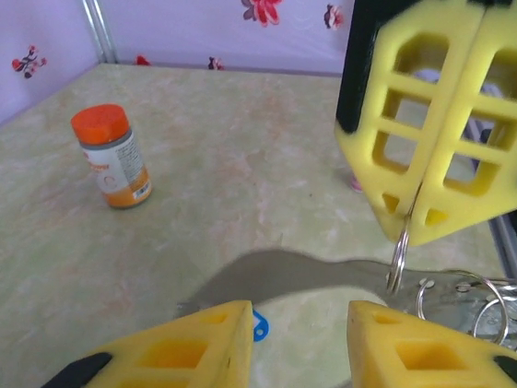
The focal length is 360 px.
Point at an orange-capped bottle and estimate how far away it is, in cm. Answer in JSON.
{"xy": [112, 155], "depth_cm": 37.0}
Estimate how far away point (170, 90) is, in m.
0.659
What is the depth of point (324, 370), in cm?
27.6
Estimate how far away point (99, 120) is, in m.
0.361
